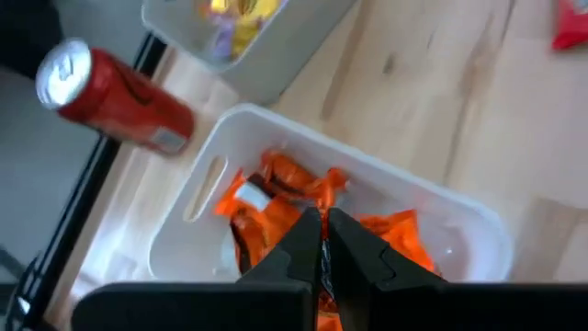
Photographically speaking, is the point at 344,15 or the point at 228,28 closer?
the point at 228,28

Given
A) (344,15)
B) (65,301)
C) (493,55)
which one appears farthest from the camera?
(65,301)

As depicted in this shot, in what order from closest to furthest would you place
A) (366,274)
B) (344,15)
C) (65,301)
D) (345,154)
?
(366,274), (345,154), (344,15), (65,301)

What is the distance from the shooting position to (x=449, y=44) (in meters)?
0.26

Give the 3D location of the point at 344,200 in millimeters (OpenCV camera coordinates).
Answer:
(40, 28, 253)

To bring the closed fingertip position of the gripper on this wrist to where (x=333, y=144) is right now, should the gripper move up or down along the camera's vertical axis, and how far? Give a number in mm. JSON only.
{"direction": "up", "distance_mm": 34}

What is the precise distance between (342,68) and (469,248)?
0.622 feet

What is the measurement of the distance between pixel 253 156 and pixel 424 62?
0.567 feet

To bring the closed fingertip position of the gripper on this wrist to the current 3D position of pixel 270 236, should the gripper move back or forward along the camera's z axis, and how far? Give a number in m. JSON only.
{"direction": "forward", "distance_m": 0.115}

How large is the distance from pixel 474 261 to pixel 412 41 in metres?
0.20

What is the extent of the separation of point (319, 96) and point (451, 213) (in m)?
0.16

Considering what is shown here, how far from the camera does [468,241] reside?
20.3cm

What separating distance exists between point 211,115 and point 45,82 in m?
0.14

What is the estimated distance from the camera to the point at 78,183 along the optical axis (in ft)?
1.12

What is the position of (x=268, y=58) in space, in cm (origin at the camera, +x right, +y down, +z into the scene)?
(-2.3, -9.2, 25.0)

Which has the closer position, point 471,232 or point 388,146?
point 471,232

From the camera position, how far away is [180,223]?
22.5 cm

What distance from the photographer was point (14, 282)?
1.109ft

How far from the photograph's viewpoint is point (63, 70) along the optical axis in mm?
226

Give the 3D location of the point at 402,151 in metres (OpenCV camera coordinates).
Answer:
(0.090, -0.014, 0.251)

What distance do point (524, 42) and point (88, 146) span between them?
456 millimetres

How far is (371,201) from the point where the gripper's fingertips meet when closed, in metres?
0.15

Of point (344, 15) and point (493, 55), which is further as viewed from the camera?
point (344, 15)

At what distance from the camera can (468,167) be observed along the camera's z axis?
0.759ft

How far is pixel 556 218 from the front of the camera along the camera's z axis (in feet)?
0.68

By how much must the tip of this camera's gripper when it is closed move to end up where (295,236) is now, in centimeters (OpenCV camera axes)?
(-1.0, -0.1, -2.9)

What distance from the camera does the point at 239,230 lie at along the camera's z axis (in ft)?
0.81
